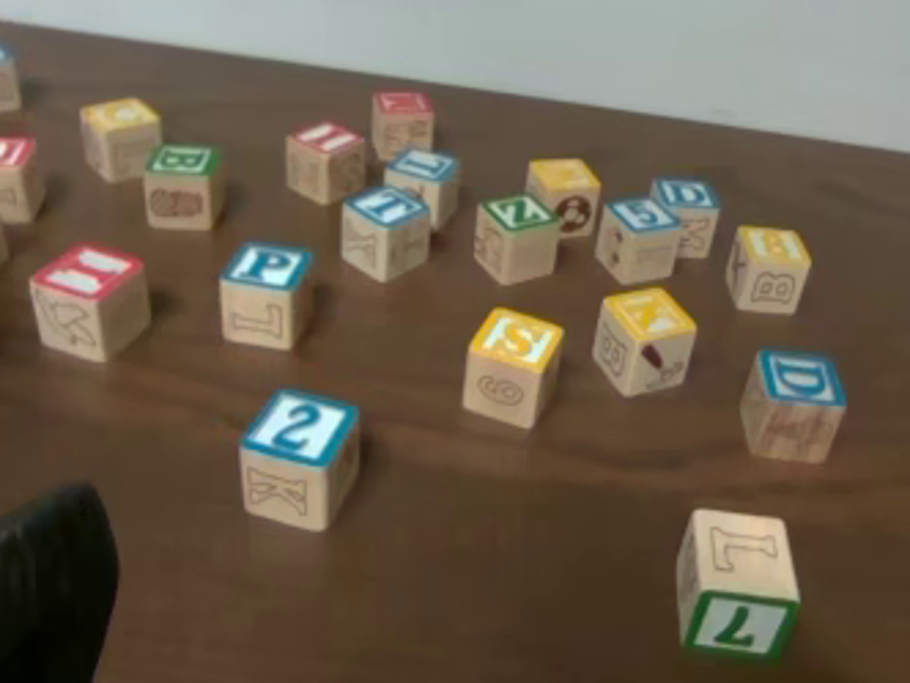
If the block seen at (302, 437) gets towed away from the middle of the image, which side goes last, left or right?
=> right
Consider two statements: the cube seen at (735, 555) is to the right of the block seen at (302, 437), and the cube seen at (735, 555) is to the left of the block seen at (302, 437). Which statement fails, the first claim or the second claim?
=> the second claim
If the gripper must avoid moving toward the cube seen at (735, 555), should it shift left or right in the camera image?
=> left
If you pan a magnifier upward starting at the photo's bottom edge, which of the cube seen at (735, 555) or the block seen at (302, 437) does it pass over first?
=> the cube
